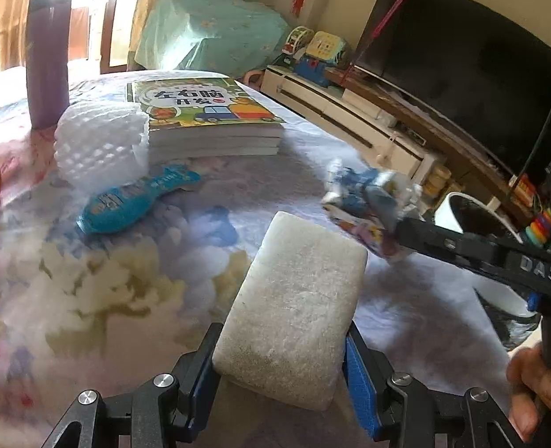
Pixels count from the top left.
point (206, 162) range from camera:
25.4 centimetres.
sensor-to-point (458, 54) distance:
92.8 centimetres.
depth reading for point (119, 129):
15.3 centimetres.
